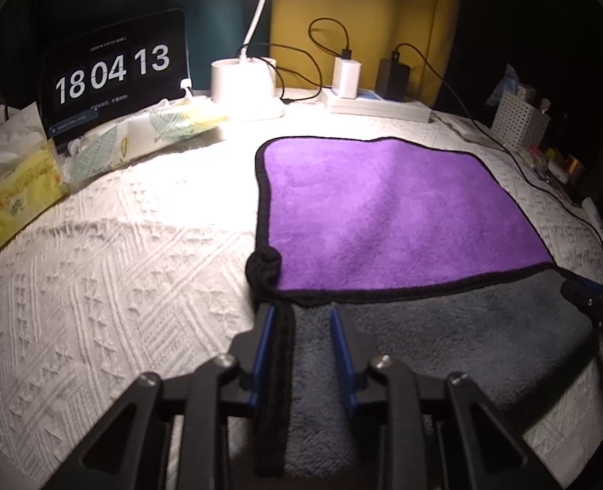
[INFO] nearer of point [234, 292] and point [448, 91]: Point [234, 292].
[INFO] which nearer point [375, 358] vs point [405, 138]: Point [375, 358].
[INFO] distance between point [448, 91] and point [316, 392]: 58 centimeters.
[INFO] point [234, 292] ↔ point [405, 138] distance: 30 centimeters.
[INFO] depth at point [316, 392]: 10 centimeters.
